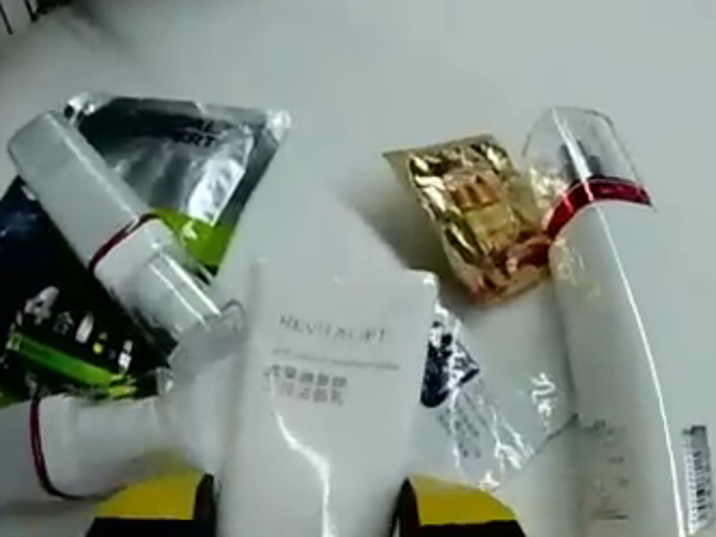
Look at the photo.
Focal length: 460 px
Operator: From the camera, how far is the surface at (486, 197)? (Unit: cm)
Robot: Roughly 16.8 cm.
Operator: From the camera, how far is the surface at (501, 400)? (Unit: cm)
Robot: Roughly 14.0 cm.
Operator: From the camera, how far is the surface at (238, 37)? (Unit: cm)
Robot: Roughly 23.5 cm.
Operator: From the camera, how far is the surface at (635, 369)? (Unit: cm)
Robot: Roughly 11.1 cm.
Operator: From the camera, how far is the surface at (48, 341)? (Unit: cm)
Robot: Roughly 13.3 cm.
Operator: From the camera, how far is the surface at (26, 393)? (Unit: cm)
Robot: Roughly 12.4 cm.
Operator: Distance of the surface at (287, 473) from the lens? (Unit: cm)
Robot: Roughly 10.1 cm.
